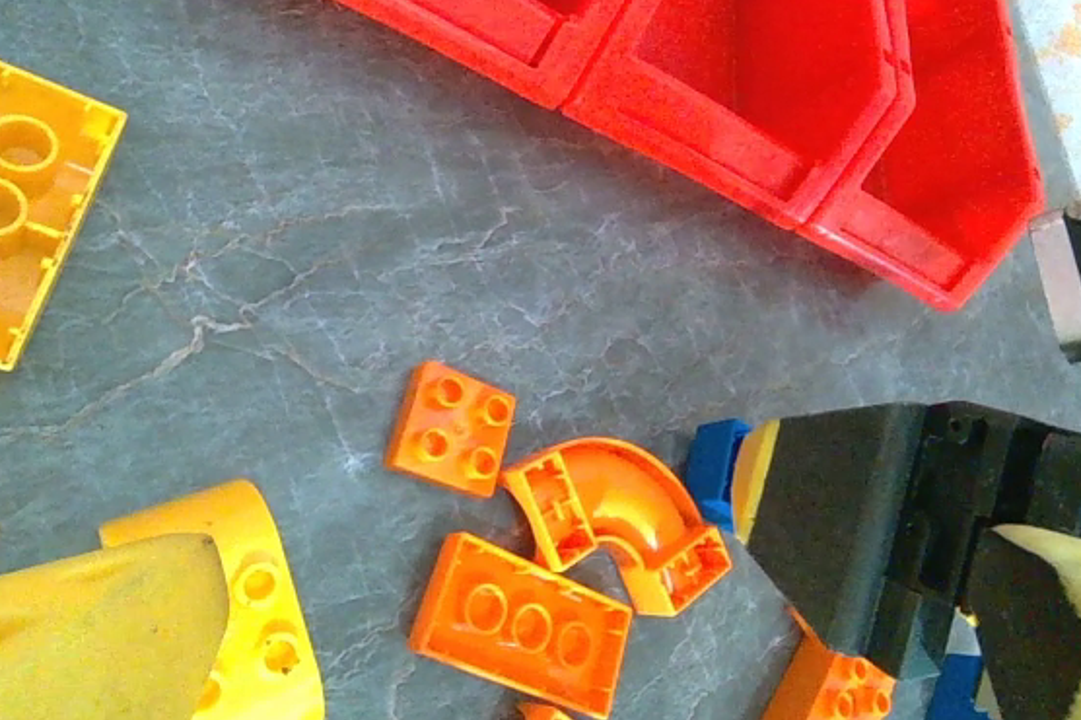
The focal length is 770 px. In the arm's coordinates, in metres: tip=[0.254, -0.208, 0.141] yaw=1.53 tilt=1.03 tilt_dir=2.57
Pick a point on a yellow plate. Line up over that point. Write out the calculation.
Yellow plate: at (20, 207)
Spot straight below the gripper: (294, 581)
Error right in the image ~ -0.068 m
Error up in the image ~ 0.073 m
Image right, in the arm's axes = (cos(yaw), sin(yaw)) = (cos(1.53), sin(1.53)) = (0.041, 0.999)
Image up, in the arm's axes = (-sin(yaw), cos(yaw)) = (-0.999, 0.041)
Move = error right * image right + error up * image up = -0.068 * (0.041, 0.999) + 0.073 * (-0.999, 0.041) = (-0.076, -0.065) m
Goal = tip + move = (0.254, -0.208) + (-0.076, -0.065) = (0.178, -0.273) m
Length of the move = sqrt((-0.076)**2 + (-0.065)**2) = 0.100 m
Already lined up (within 0.02 m)? 0.100 >= 0.02, so no
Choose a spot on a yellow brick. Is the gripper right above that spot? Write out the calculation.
Yellow brick: at (263, 604)
Spot straight below the gripper: (294, 581)
Error right in the image ~ -0.006 m
Error up in the image ~ -0.005 m
Image right, in the arm's axes = (cos(yaw), sin(yaw)) = (cos(1.53), sin(1.53)) = (0.041, 0.999)
Image up, in the arm's axes = (-sin(yaw), cos(yaw)) = (-0.999, 0.041)
Move = error right * image right + error up * image up = -0.006 * (0.041, 0.999) + (-0.005) * (-0.999, 0.041) = (0.005, -0.006) m
Goal = tip + move = (0.254, -0.208) + (0.005, -0.006) = (0.259, -0.214) m
Length of the move = sqrt(0.005**2 + (-0.006)**2) = 0.008 m
Lined up (within 0.02 m)? 0.008 < 0.02, so yes
